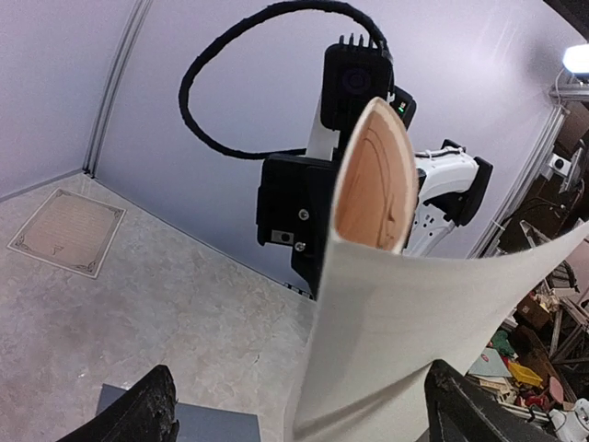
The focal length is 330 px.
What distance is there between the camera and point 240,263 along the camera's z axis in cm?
75.3

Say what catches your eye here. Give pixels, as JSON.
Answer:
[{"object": "bright lamp", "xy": [574, 60]}]

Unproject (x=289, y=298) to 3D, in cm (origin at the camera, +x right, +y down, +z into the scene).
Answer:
(-1.3, 17.1, 70.8)

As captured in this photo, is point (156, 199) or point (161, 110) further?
point (156, 199)

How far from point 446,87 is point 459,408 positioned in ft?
2.31

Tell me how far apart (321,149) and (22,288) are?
0.49 metres

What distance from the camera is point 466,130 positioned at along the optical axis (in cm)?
63.8

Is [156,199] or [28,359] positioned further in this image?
[156,199]

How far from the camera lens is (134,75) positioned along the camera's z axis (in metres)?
0.70

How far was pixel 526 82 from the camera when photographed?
0.57m

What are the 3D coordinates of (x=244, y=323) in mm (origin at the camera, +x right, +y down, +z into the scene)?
(-94, 187, 574)

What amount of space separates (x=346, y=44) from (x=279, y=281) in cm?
69.6

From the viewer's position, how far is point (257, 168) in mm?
738

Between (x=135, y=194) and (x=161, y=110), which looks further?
(x=135, y=194)

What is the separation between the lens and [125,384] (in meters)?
0.35

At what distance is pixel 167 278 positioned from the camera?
57.7 cm

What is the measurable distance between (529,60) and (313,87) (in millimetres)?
523

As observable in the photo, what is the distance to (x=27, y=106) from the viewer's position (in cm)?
47.3
